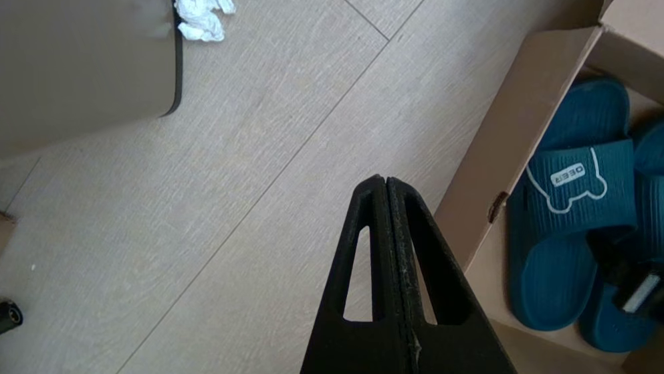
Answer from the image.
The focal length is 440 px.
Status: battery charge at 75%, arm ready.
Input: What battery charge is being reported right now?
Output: The battery charge is reported as 75%.
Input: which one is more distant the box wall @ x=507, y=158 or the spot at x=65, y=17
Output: the box wall @ x=507, y=158
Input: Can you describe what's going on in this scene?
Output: The camera looks down at a pale wood-look floor, with the black fingers of a gripper reaching in from the bottom. An open cardboard box holding blue slide sandals sits on the right. A grey object with a rounded corner is at the upper left, next to a crumpled white piece of what looks like tissue.
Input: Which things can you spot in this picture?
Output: I can see a black gripper, a cardboard box, blue slide sandals, a crumpled white tissue-like piece, a grey object with a rounded corner, a small black object at the left edge and a wood-look floor.
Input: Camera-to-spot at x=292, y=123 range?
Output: 47.3 centimeters
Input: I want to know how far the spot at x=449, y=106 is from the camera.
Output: 46.8 centimeters
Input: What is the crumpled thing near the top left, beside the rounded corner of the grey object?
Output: It looks like a crumpled piece of white tissue or paper.
